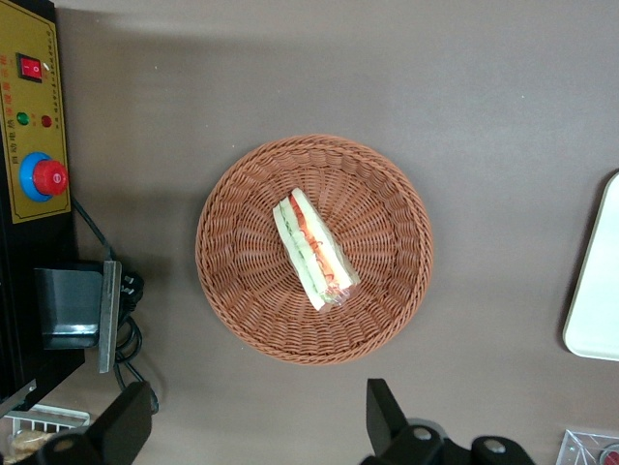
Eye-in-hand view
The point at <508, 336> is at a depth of 53.4 centimetres.
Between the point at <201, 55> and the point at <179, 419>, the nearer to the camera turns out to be the point at <201, 55>.
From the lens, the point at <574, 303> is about 51.3 centimetres away.
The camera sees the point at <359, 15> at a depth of 45.4 centimetres.
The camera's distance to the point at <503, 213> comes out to 49.6 centimetres.
